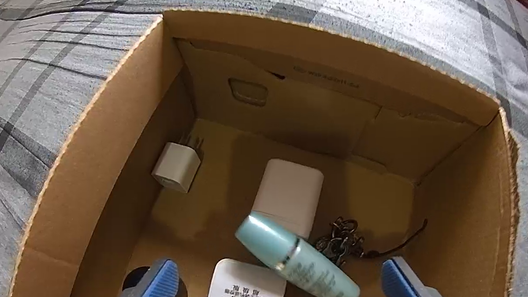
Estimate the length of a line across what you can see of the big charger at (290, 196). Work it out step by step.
Physical size ~ 4.2 cm
Edge pixels: (258, 187), (317, 205)
Size in pixels = sqrt((317 - 258)**2 + (205 - 187)**2) = 62 px
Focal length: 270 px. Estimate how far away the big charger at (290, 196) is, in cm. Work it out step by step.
Distance from the camera = focal length * physical size / size in pixels = 270 * 4.2 / 62 = 18.3 cm
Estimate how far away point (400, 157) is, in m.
0.195
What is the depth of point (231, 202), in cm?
20.7
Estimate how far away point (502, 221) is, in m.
0.098
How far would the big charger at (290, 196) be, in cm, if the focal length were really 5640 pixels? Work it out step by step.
Distance from the camera = focal length * physical size / size in pixels = 5640 * 4.2 / 62 = 382.1 cm
